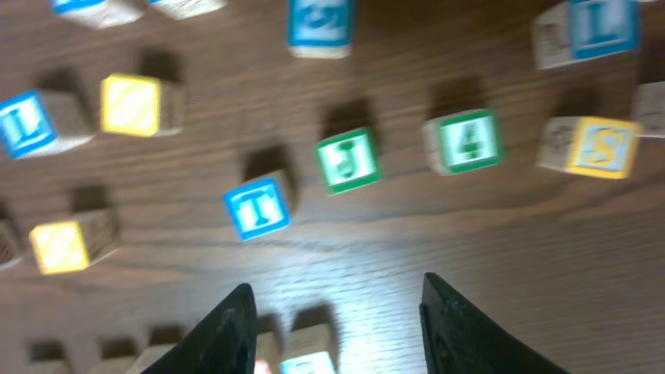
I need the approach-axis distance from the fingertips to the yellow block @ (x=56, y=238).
about 9.8 cm
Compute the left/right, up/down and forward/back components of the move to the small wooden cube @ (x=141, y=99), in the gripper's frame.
left by 10.4 cm, up by 3.8 cm and forward by 11.6 cm
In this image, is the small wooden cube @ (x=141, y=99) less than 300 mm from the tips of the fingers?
yep
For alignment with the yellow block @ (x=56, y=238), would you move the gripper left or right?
left
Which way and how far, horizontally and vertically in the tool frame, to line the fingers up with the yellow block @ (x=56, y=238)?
left by 16.6 cm and down by 4.3 cm
